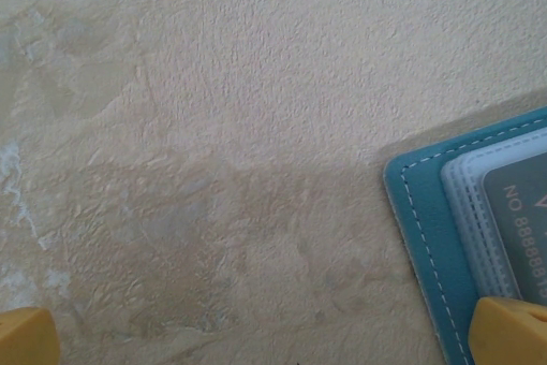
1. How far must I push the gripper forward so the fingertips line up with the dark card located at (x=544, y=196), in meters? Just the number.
0.009
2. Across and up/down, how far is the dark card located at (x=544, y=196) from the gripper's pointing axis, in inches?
right 2.4, up 1.1
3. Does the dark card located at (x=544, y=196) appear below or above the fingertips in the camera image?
above
